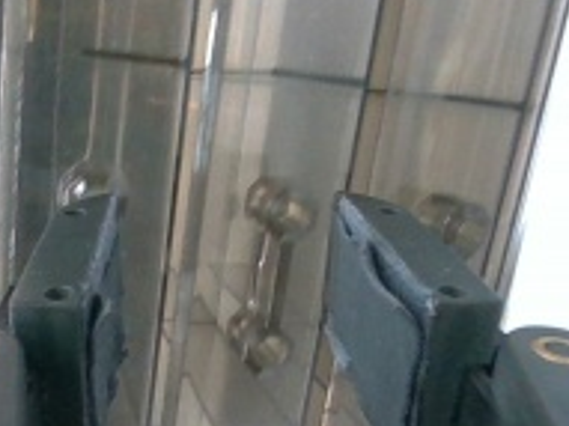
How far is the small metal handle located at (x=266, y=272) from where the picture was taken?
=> Approximately 12.1 cm
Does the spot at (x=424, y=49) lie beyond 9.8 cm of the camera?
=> Yes
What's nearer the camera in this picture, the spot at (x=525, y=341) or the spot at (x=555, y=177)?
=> The spot at (x=525, y=341)
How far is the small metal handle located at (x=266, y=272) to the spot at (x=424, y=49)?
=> Approximately 5.0 cm
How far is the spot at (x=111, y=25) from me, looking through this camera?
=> Approximately 10.6 cm
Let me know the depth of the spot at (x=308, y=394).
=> Approximately 13.2 cm
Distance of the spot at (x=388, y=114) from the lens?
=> Approximately 12.6 cm
